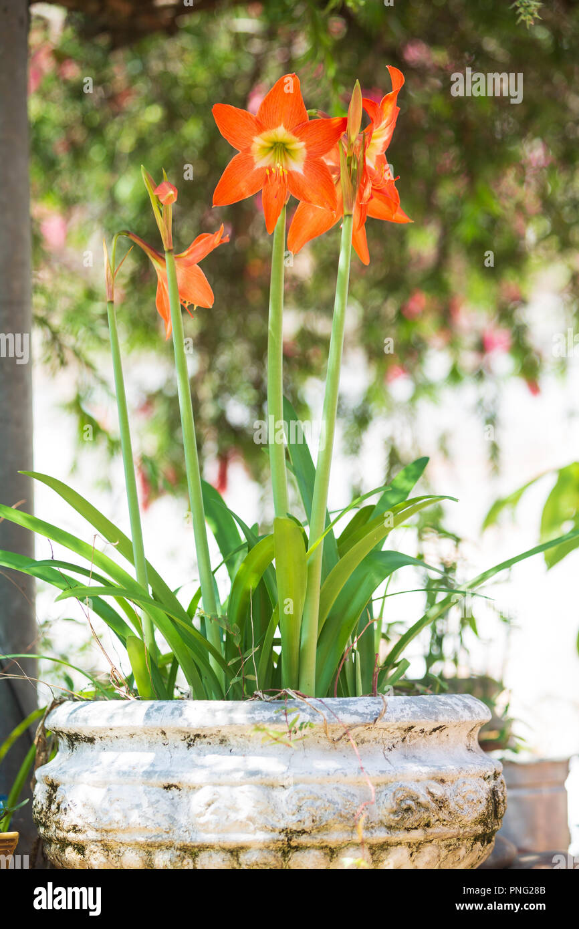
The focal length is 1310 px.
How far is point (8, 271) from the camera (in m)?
1.538
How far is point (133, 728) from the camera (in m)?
1.068
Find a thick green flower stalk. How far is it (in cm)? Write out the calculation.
Position in the image: (126, 444)
Opposite edges: (103, 243), (155, 656)
Size in pixels = sqrt((155 - 103)**2 + (656 - 243)**2) = 416 px
Actual size ~ 38.3 cm
Depth = focal length * actual size / size in pixels = 1310 * 38.3 / 416 = 120.6 cm
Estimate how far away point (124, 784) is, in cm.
104.7
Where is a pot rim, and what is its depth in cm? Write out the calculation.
Position in the image: (266, 712)
Opposite edges: (47, 720), (485, 709)
Size in pixels = sqrt((485 - 47)**2 + (720 - 709)**2) = 438 px
Actual size ~ 35.8 cm
Depth = focal length * actual size / size in pixels = 1310 * 35.8 / 438 = 107.1 cm
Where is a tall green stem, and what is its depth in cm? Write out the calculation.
Position in the image: (325, 468)
Opposite edges: (303, 691), (348, 216)
Size in pixels = sqrt((348 - 303)**2 + (691 - 216)**2) = 477 px
Actual size ~ 40.9 cm
Depth = focal length * actual size / size in pixels = 1310 * 40.9 / 477 = 112.3 cm
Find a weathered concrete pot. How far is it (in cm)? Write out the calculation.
Position in the image: (269, 784)
Opposite edges: (38, 788), (503, 784)
Size in pixels = sqrt((503 - 38)**2 + (788 - 784)**2) = 465 px
Actual size ~ 37.3 cm
Depth = focal length * actual size / size in pixels = 1310 * 37.3 / 465 = 105.1 cm
